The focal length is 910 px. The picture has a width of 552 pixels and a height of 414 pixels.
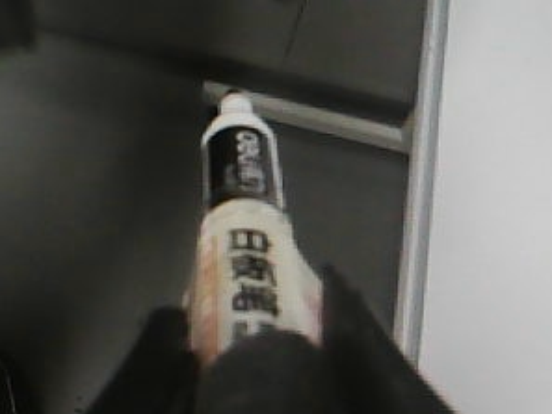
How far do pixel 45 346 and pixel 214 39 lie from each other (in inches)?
17.64

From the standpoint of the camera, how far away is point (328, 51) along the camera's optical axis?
3.833ft

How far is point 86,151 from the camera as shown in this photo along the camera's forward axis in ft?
4.073

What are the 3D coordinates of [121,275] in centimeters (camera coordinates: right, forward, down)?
(-19.8, 118.3, 8.8)

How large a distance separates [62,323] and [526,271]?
808 mm

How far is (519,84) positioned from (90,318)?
2.559 feet

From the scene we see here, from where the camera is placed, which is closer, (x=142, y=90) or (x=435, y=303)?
(x=435, y=303)

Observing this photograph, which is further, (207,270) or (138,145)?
(138,145)

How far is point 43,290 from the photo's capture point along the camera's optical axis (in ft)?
3.780

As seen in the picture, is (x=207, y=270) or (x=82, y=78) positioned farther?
(x=82, y=78)

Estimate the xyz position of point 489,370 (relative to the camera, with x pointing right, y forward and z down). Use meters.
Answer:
(0.096, 0.426, 0.073)

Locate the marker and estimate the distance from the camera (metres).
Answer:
(238, 205), 0.148 metres

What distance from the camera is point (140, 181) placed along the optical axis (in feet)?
4.072

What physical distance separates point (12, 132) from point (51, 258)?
19.0 cm

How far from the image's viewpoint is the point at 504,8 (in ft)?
1.712

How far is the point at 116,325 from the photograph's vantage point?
1151mm

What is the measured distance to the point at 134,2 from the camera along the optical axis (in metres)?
1.172

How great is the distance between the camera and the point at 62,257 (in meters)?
1.176
